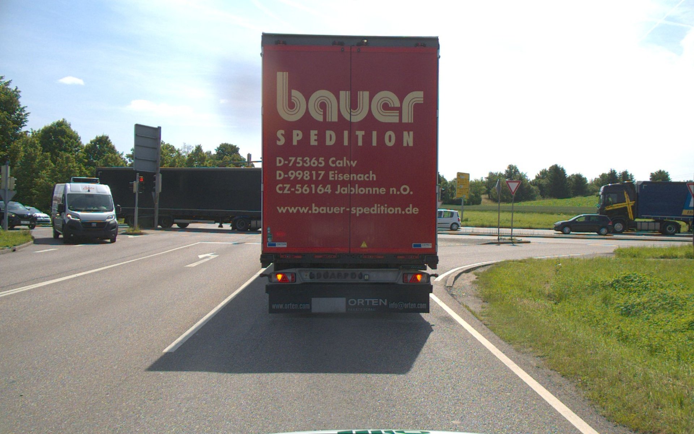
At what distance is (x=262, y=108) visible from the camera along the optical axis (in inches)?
325

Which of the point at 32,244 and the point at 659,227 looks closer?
the point at 32,244

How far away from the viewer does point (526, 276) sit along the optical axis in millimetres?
15789

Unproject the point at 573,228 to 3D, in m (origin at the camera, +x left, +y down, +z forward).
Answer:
(-16.55, 1.04, 43.72)

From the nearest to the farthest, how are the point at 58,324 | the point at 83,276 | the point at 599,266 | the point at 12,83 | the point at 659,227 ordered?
the point at 58,324
the point at 83,276
the point at 599,266
the point at 12,83
the point at 659,227

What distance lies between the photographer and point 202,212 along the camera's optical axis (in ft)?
128

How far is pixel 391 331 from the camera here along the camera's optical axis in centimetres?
789

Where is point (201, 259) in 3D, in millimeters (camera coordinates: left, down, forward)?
(4645, 1332, 17901)

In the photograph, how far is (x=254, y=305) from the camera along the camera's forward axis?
9393 millimetres

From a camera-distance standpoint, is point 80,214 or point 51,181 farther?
point 51,181

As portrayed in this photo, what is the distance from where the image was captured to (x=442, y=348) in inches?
264

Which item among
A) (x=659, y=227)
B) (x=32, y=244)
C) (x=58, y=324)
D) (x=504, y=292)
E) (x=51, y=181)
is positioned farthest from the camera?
(x=51, y=181)

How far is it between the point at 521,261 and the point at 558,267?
3.19m

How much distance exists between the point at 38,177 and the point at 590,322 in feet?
270

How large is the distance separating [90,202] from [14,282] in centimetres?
1494

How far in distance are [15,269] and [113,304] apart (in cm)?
670

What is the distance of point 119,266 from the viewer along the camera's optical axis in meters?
15.4

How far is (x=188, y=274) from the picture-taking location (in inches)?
541

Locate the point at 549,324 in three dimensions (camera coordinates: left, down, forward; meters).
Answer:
(-2.74, 1.47, 8.11)

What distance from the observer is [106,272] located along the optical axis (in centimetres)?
1380

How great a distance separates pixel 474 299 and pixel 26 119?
1237 inches

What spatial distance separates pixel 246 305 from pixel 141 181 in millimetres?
26069

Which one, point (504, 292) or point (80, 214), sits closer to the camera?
point (504, 292)
